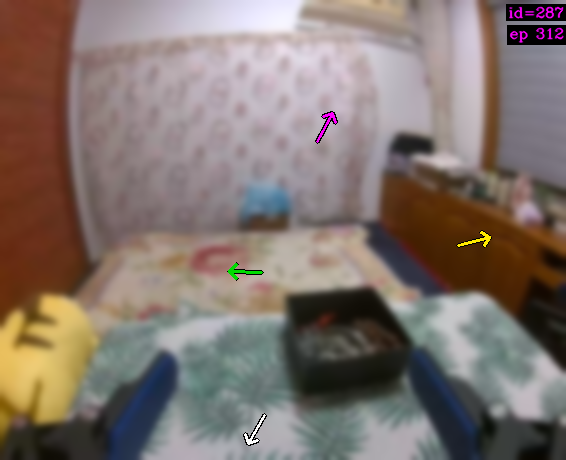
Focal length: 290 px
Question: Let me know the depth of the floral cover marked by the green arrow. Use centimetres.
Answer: about 114 cm

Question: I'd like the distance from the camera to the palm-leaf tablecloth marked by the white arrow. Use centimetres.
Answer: about 22 cm

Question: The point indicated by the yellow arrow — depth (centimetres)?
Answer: about 122 cm

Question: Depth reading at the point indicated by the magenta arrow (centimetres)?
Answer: about 205 cm

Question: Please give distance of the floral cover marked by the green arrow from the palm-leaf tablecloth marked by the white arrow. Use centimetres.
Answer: about 94 cm

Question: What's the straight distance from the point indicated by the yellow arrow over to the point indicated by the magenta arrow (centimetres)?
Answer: about 142 cm

